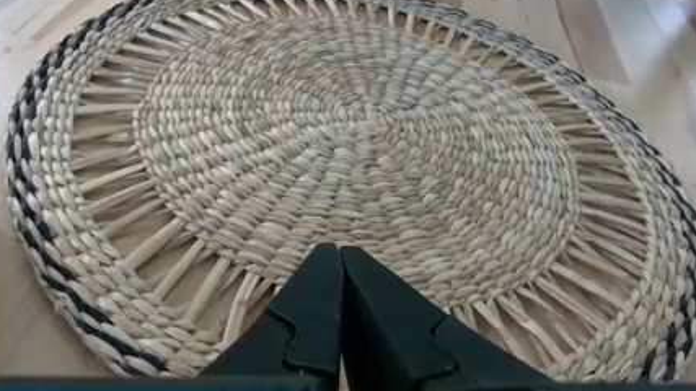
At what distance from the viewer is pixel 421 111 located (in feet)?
1.079

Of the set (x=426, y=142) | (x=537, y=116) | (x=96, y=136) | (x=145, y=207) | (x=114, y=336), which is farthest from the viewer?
(x=537, y=116)

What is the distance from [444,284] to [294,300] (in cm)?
16.8

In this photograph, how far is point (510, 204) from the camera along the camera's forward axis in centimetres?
28.4

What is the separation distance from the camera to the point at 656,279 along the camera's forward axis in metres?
0.267

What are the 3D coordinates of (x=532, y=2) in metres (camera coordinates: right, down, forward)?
(0.171, -0.181, 0.505)

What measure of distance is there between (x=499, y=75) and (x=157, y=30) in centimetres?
23.8

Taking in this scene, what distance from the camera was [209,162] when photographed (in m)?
0.262

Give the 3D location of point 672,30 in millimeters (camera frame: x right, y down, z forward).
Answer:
(303, -156, 518)

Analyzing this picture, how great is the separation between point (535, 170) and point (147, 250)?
0.214 metres

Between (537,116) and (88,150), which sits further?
(537,116)

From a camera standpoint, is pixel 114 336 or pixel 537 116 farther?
pixel 537 116

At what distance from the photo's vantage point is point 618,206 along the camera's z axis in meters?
0.300

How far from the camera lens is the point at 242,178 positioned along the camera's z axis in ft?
0.846

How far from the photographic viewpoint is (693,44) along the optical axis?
1.639 feet

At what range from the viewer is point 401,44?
0.385 metres

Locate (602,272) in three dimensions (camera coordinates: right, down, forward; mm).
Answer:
(120, 36, 262)

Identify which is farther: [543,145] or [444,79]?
[444,79]

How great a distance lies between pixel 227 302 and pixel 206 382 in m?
0.181

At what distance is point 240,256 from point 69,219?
0.251 ft

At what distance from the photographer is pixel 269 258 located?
0.747 feet

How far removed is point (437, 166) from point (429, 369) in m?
0.236

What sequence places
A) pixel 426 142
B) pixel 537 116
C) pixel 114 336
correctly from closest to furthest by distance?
1. pixel 114 336
2. pixel 426 142
3. pixel 537 116
